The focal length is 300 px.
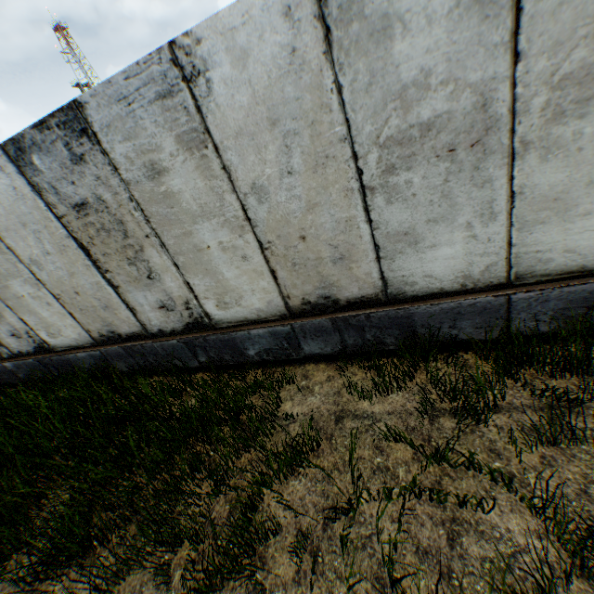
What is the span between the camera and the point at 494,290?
3.08 m

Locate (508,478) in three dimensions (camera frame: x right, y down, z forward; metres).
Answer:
(1.57, 1.35, 2.21)

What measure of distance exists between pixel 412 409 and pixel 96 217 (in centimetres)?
432

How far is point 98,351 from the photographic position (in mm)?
5250

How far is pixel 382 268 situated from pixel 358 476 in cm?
198

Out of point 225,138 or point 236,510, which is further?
point 236,510

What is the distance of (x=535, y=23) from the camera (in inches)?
76.9

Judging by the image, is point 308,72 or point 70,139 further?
point 70,139

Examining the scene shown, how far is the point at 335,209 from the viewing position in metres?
2.94

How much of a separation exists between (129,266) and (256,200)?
2.13 metres

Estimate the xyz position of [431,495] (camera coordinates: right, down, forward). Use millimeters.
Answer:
(1080, 1596, 2393)

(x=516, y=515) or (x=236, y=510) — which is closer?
(x=516, y=515)

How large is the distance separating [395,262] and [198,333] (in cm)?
299

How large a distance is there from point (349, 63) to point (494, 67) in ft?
3.36

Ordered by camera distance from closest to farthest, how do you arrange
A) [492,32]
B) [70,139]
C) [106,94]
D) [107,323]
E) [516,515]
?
[492,32], [516,515], [106,94], [70,139], [107,323]

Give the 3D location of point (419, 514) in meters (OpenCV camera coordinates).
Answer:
(1.01, 1.80, 2.46)

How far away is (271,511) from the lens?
8.63 feet

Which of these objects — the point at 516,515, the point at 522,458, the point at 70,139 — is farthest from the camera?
the point at 70,139

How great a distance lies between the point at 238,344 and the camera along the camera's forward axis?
4.36 m

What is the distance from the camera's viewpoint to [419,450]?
2.69 meters

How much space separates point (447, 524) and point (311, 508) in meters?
1.15

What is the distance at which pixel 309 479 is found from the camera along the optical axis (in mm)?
2984

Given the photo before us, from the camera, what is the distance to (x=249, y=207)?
10.2ft
